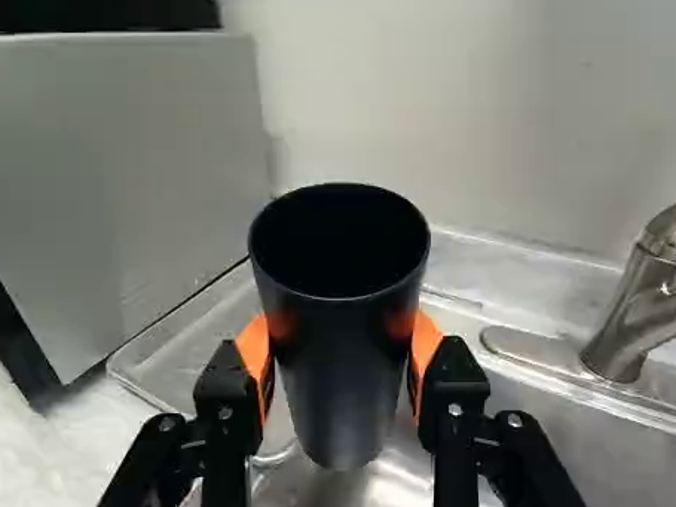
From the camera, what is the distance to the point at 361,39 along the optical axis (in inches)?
18.21

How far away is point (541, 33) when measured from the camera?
379 mm

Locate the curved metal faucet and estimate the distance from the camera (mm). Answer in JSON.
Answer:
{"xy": [664, 301], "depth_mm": 298}

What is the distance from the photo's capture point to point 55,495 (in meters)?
0.285

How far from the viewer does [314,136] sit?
55.6 centimetres

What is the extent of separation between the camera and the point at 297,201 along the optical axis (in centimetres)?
17.9

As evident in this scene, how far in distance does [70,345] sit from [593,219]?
0.592 m

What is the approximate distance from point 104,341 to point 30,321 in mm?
79

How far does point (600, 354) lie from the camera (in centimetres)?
37.2

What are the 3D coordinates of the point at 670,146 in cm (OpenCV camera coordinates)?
(35.0, -11.2, 36.9)

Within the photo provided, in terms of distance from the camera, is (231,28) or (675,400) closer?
(675,400)

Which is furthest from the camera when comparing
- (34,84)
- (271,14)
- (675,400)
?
(271,14)

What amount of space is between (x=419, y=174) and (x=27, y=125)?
1.395 feet

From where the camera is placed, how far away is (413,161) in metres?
0.503

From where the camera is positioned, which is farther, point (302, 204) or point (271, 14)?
point (271, 14)

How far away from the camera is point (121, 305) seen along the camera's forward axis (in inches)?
14.78

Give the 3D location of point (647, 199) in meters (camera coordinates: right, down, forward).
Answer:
(0.351, -0.060, 0.399)

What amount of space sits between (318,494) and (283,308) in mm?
398
